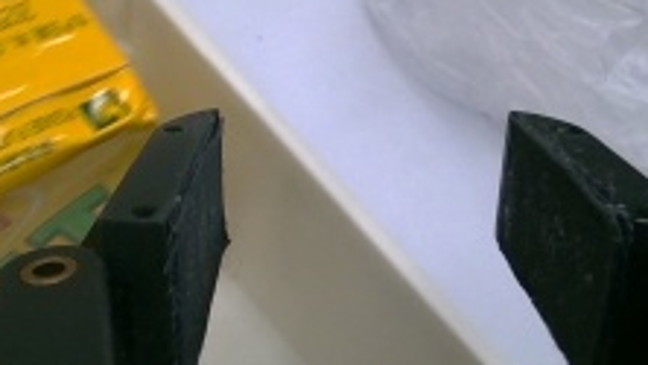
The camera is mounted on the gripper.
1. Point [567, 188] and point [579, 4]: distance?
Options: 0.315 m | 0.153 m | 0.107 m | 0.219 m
0.153 m
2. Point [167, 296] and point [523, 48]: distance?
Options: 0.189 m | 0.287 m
0.189 m
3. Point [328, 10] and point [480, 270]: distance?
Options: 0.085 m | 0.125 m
0.125 m
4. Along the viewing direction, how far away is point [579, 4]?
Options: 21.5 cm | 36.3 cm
21.5 cm
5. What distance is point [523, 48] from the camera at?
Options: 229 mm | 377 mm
229 mm
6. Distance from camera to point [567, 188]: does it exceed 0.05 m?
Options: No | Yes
Yes
